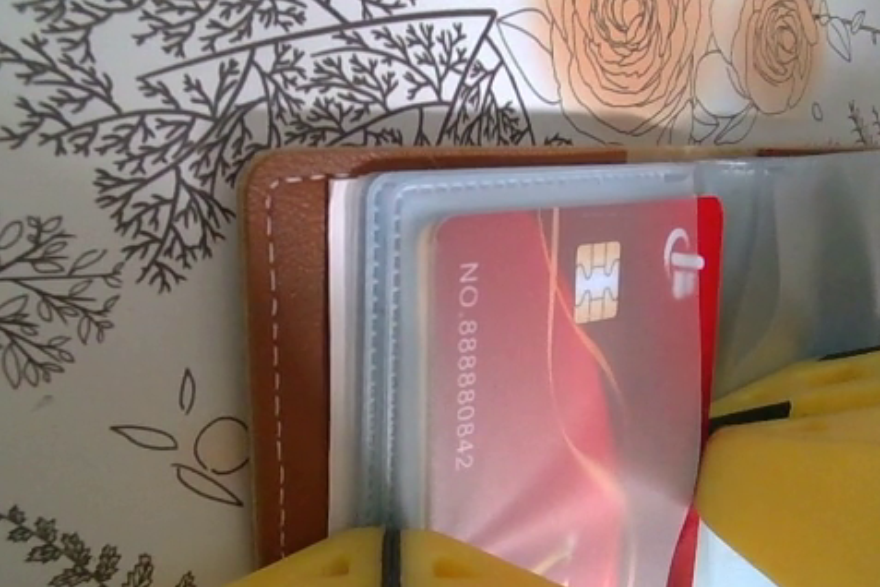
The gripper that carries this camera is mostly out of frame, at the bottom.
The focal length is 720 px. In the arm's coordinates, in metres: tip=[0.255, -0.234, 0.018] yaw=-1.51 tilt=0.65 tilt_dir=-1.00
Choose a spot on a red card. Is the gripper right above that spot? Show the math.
Red card: pixel (574, 395)
Spot straight below the gripper: (360, 545)
Error right in the picture ≈ 0.026 m
Error up in the picture ≈ 0.019 m
Picture right, in the arm's axes = (cos(yaw), sin(yaw)) = (cos(-1.51), sin(-1.51)) = (0.061, -0.998)
Picture up, in the arm's axes = (-sin(yaw), cos(yaw)) = (0.998, 0.061)
Move = error right * picture right + error up * picture up = 0.026 * (0.061, -0.998) + 0.019 * (0.998, 0.061) = (0.021, -0.025) m
Goal = tip + move = (0.255, -0.234) + (0.021, -0.025) = (0.276, -0.259) m
Distance to move = sqrt(0.021^2 + (-0.025)^2) = 0.033 m
Lined up (within 0.02 m)? 0.033 >= 0.02, so no
